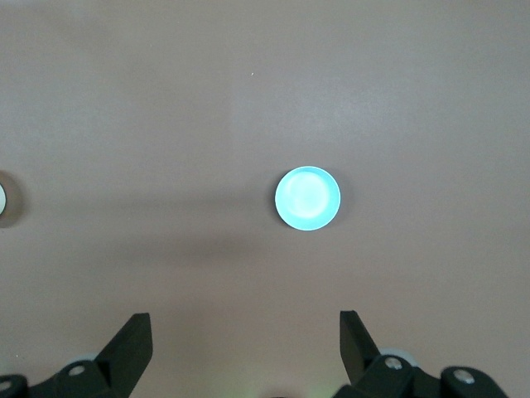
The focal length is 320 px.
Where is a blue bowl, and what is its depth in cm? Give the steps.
Location: (306, 198)
Endpoints: (274, 198), (340, 198)
Size in pixels = 340 - 274 = 66 px
Actual size: about 12.5 cm
Distance = focal length * actual size / size in pixels = 320 * 12.5 / 66 = 60.6 cm
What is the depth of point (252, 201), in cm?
64.4
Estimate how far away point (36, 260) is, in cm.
68.1
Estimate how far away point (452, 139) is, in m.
0.611
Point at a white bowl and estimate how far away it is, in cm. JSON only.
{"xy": [2, 200], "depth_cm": 64.4}
